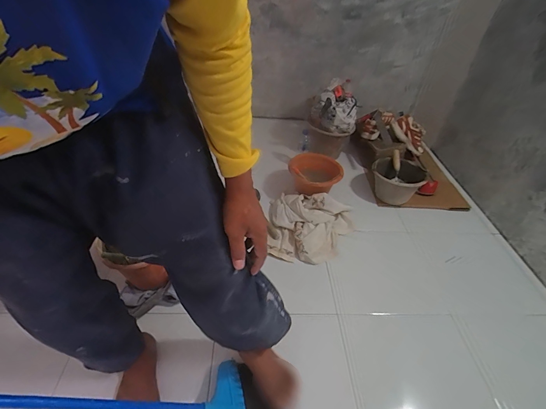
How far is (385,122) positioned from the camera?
1769 millimetres

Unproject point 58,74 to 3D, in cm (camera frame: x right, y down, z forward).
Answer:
(-14.7, -8.9, 20.8)

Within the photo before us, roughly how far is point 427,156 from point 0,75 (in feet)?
7.041

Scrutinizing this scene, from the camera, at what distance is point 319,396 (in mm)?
915

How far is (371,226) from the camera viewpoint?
4.778 ft

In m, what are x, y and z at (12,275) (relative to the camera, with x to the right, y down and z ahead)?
(-0.374, 0.102, 0.435)

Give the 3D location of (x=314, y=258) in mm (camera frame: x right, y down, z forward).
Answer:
(163, 216, 1206)

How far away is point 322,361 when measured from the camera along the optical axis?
987 millimetres

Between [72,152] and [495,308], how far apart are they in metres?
1.532

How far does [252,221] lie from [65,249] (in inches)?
11.78

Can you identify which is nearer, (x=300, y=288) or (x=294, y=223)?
(x=300, y=288)

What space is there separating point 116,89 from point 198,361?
87.3cm

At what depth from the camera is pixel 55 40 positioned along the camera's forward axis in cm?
18.8

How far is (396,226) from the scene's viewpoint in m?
1.467

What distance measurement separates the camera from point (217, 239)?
0.484 m

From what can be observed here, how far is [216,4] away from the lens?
0.280 m

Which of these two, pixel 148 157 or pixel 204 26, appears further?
pixel 148 157

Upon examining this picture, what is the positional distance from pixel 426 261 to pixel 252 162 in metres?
1.222

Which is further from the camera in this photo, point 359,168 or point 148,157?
point 359,168

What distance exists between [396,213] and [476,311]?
0.534m

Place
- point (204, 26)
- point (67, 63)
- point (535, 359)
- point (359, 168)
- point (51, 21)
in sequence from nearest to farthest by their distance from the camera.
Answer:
point (51, 21), point (67, 63), point (204, 26), point (535, 359), point (359, 168)

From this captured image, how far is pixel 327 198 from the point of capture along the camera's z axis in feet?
4.583

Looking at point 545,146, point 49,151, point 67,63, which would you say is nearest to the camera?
point 67,63
